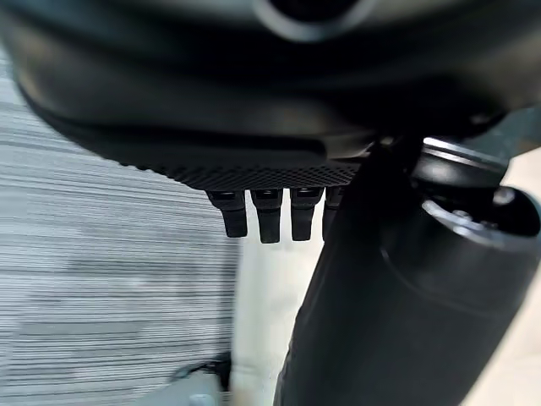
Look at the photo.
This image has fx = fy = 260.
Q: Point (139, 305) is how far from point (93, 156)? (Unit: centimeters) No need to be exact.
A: 36 cm.
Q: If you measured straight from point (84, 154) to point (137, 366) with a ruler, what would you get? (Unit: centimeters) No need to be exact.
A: 49 cm.
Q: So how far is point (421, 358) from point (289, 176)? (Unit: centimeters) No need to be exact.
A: 6 cm.
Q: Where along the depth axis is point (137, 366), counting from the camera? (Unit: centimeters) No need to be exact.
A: 55 cm.
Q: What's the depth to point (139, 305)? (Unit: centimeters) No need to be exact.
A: 57 cm.
